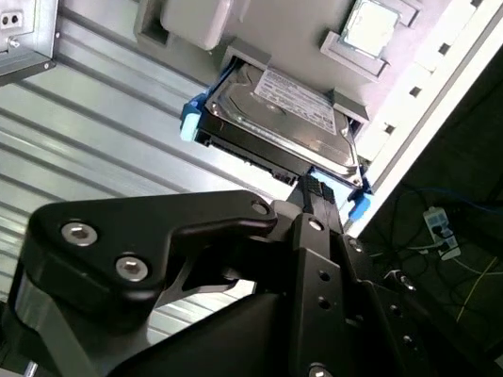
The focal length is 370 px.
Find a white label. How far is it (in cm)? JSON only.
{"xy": [276, 89], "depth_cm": 26.9}
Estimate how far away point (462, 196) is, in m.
1.30
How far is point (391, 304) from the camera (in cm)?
9.8
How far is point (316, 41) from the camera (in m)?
0.31
